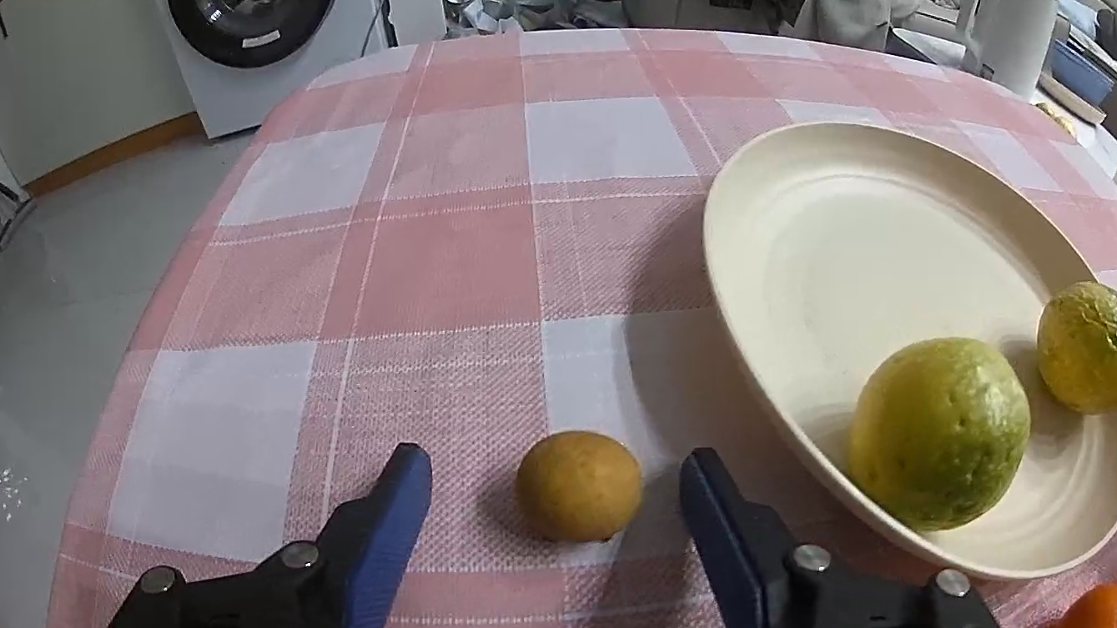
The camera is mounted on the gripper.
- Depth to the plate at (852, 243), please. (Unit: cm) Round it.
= 17
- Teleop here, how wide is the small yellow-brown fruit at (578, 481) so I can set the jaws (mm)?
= 27
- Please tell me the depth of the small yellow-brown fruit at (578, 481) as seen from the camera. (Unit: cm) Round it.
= 10
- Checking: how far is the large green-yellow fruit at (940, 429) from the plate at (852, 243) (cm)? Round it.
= 11
